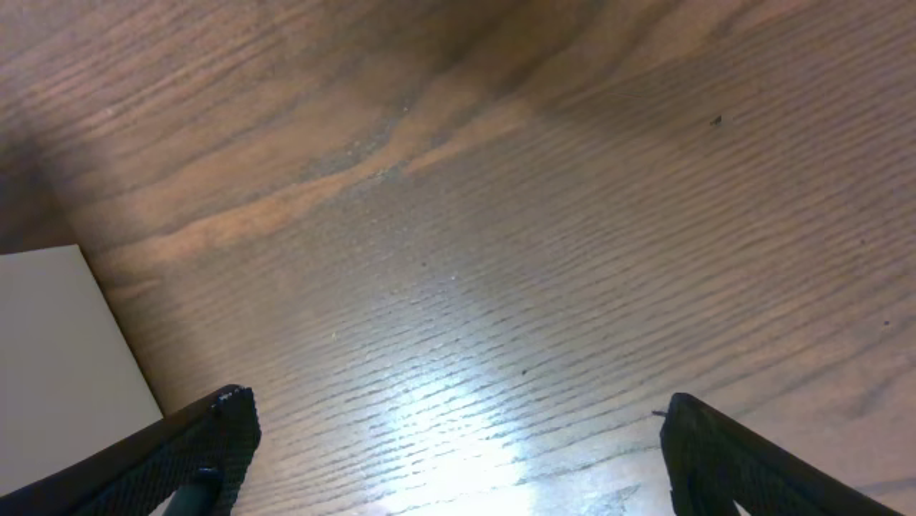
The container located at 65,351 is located 21.0 cm from the end effector's fingertips.
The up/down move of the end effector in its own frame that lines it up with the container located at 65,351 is 5.5 cm down.
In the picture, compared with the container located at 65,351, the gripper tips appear lower.
